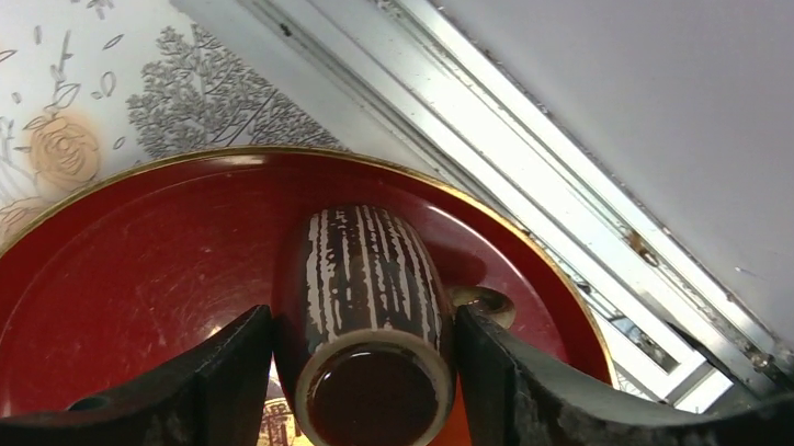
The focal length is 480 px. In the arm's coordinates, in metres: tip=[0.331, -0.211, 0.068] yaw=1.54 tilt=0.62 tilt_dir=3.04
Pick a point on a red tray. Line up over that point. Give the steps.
Red tray: pixel (116, 306)
Where the gripper would land: (363, 315)
Gap right in the picture: about -0.105 m
Gap up in the picture: about -0.015 m
Picture right, in the arm's axes = (cos(yaw), sin(yaw)) = (cos(1.54), sin(1.54)) = (0.031, 1.000)
Picture up, in the arm's axes = (-sin(yaw), cos(yaw)) = (-1.000, 0.031)
Move = gap right * picture right + gap up * picture up = -0.105 * (0.031, 1.000) + (-0.015) * (-1.000, 0.031) = (0.012, -0.105) m
Goal = tip + move = (0.331, -0.211) + (0.012, -0.105) = (0.343, -0.316) m
Length of the move = sqrt(0.012^2 + (-0.105)^2) = 0.106 m
Lined up to begin with (within 0.02 m)? 0.106 >= 0.02, so no
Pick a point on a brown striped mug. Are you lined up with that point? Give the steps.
Brown striped mug: pixel (372, 270)
Where the gripper would land: (363, 315)
Gap right in the picture: about 0.001 m
Gap up in the picture: about 0.020 m
Picture right, in the arm's axes = (cos(yaw), sin(yaw)) = (cos(1.54), sin(1.54)) = (0.031, 1.000)
Picture up, in the arm's axes = (-sin(yaw), cos(yaw)) = (-1.000, 0.031)
Move = gap right * picture right + gap up * picture up = 0.001 * (0.031, 1.000) + 0.020 * (-1.000, 0.031) = (-0.020, 0.002) m
Goal = tip + move = (0.331, -0.211) + (-0.020, 0.002) = (0.311, -0.209) m
Length of the move = sqrt((-0.020)^2 + 0.002^2) = 0.02010 m
Lined up (within 0.02 m)? 0.02010 >= 0.02, so no
